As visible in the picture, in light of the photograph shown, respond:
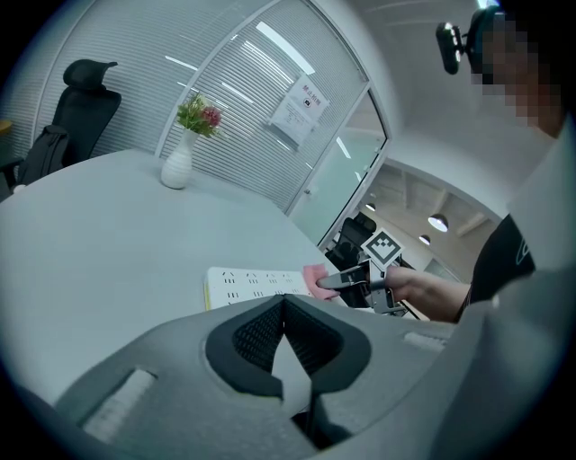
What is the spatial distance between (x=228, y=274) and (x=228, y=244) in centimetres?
12.9

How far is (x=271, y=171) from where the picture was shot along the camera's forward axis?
1.03 metres

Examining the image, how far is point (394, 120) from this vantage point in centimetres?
139.5

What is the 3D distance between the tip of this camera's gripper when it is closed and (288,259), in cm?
31.8

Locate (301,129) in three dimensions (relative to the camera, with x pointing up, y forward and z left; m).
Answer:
(0.802, 0.949, -0.114)

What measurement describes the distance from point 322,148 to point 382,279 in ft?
4.20

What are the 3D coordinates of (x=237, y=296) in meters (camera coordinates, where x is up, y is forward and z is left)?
(-0.098, 0.180, 0.073)

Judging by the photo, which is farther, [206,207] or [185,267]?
[206,207]

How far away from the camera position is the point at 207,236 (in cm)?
30.0

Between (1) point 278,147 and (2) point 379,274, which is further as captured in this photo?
(1) point 278,147

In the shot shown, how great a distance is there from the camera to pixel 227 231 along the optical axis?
0.37m

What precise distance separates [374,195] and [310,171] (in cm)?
416.1

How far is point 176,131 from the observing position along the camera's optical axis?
0.56m

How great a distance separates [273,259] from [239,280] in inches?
6.88

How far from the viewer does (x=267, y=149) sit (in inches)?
36.27

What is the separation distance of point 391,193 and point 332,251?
12.353ft

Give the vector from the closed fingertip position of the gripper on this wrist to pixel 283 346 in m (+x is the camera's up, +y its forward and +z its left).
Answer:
(-0.129, 0.061, 0.014)

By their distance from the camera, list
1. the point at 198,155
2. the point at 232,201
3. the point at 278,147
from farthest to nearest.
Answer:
the point at 278,147 > the point at 198,155 > the point at 232,201

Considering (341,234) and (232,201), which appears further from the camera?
(341,234)

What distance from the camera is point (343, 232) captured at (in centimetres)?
171.1

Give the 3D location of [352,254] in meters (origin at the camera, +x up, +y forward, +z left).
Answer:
(-0.337, 1.650, -0.850)

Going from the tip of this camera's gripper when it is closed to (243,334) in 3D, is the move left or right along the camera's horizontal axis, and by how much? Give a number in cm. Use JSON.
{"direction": "left", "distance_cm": 3.1}

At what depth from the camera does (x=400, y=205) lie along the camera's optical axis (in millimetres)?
3781

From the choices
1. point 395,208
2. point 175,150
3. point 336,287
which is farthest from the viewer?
point 395,208

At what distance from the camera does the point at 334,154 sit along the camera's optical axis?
193.4 cm

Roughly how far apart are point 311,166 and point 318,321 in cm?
133.1

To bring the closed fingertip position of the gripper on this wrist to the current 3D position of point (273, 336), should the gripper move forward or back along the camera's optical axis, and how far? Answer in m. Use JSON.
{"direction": "back", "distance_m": 0.024}
